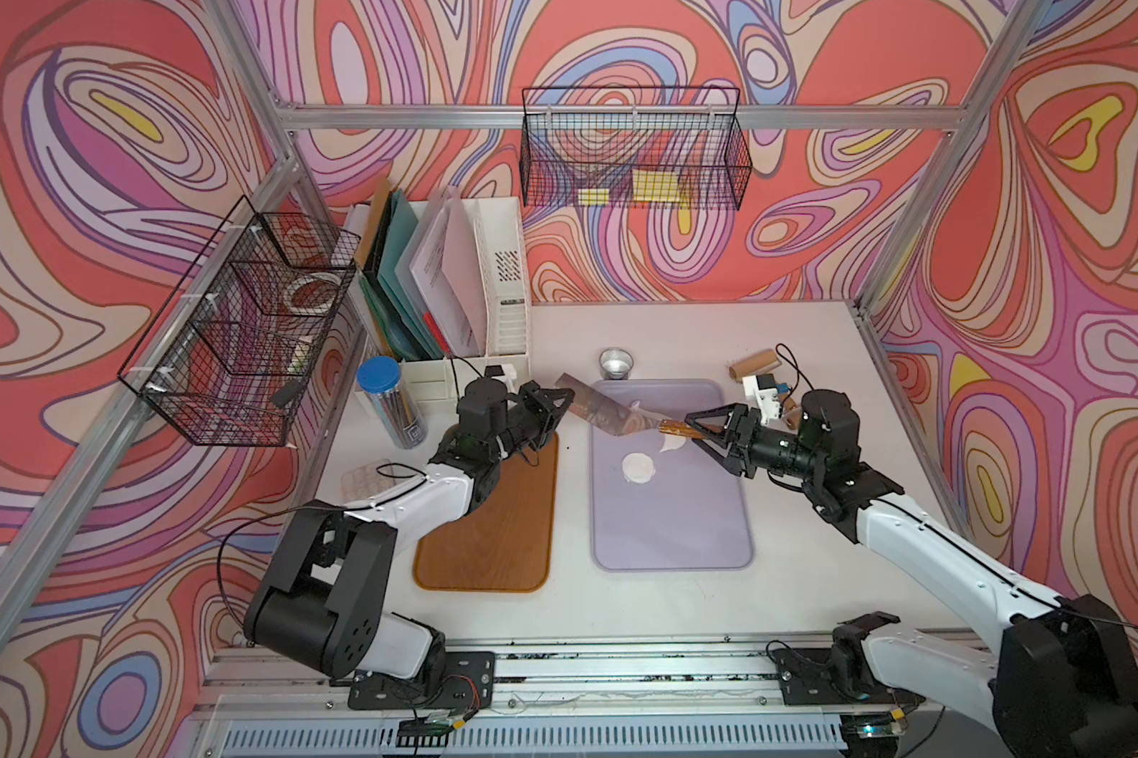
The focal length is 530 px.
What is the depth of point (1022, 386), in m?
0.81
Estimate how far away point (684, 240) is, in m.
1.14
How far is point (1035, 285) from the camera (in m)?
0.78
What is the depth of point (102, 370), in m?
0.59
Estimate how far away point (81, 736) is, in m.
0.57
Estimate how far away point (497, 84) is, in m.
0.89
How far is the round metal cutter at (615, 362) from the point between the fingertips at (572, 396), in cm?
25.9
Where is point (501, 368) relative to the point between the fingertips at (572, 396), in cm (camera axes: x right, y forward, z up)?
-11.5, -2.3, 4.7
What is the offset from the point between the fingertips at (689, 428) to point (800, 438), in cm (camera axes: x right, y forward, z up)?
12.0, -11.6, 0.2
